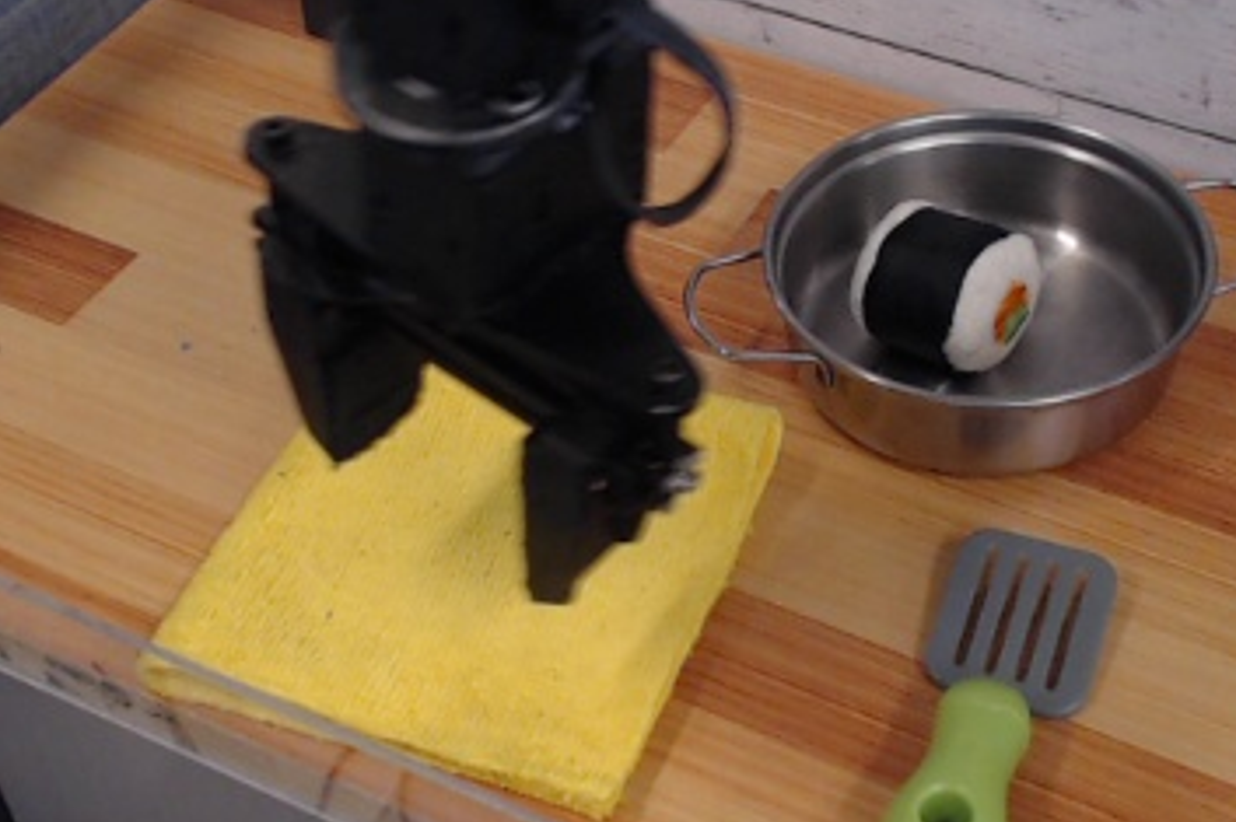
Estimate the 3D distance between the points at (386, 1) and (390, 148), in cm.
3.1
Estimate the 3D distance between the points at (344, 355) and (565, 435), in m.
0.065
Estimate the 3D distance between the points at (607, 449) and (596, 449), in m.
0.004
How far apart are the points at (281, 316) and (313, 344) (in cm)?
0.8
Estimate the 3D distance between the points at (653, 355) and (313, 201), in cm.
7.0
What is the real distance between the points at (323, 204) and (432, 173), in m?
0.043
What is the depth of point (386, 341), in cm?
41.8
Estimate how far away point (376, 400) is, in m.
0.427
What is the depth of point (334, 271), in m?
0.392
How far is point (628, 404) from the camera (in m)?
0.365
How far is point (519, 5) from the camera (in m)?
0.322
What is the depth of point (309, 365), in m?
0.403
